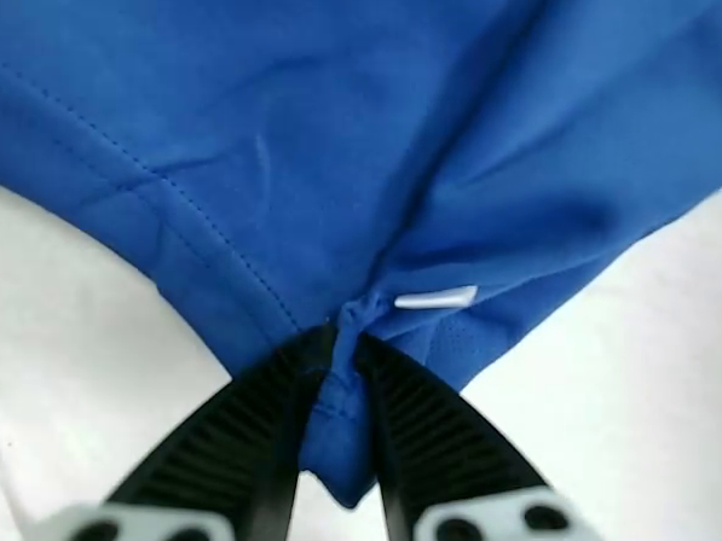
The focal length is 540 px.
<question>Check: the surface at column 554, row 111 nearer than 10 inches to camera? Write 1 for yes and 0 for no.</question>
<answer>1</answer>
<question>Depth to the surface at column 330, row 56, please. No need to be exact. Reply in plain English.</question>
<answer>5 inches from the camera.</answer>
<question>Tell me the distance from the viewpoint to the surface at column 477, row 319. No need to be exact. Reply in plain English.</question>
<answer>It's 5 inches away.</answer>
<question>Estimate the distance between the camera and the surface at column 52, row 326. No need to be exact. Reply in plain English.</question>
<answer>Roughly 6 inches from the viewpoint.</answer>
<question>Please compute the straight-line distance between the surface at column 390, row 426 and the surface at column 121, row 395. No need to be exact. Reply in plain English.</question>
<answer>About 4 inches, straight-line.</answer>
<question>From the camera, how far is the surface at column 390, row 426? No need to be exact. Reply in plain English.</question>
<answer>It's about 4 inches away.</answer>
